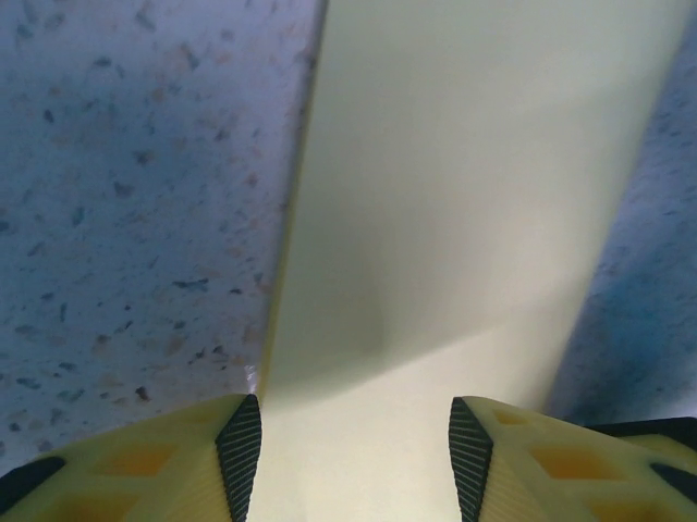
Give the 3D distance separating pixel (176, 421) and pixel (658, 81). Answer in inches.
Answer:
6.1
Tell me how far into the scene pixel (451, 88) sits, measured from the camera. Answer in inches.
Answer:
3.9
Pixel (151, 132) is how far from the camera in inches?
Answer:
3.1
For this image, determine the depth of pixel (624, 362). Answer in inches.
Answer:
6.2
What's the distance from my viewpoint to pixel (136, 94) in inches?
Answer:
3.0
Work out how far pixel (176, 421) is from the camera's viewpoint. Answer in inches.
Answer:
2.9
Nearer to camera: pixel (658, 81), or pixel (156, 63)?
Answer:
pixel (156, 63)
